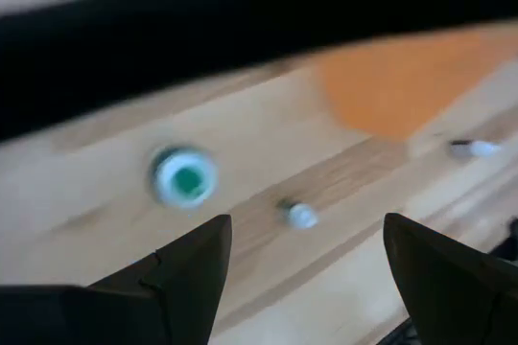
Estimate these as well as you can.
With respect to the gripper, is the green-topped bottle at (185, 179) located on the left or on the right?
That's left.

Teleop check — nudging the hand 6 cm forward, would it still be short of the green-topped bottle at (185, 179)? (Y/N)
N.

